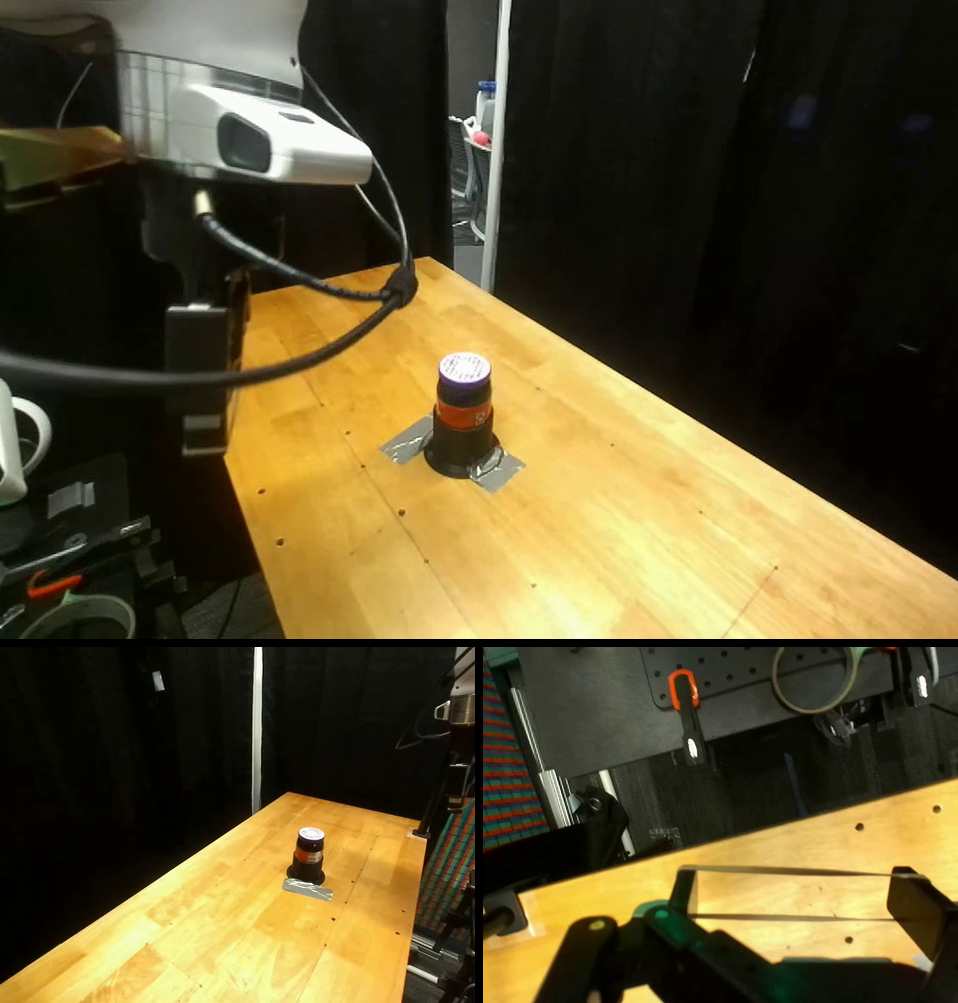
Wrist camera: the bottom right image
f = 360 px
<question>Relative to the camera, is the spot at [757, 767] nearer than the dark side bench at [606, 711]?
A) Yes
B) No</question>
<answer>B)</answer>
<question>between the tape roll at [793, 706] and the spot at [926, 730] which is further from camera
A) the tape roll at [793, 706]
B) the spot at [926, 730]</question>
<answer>B)</answer>
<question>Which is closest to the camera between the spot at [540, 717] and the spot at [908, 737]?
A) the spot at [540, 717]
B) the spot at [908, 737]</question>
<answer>A)</answer>
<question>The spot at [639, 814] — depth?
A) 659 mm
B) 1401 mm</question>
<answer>B)</answer>
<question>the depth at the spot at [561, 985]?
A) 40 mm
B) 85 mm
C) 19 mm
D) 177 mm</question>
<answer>B)</answer>
